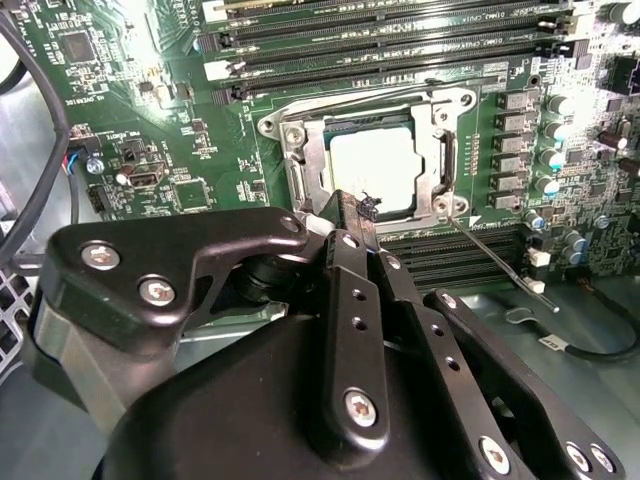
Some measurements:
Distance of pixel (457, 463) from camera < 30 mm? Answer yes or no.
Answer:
no
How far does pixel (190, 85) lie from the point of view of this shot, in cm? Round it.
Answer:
18
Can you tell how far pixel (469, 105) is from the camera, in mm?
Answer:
185
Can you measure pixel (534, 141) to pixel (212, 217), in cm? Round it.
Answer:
17
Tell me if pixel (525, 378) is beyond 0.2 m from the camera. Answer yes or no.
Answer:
no
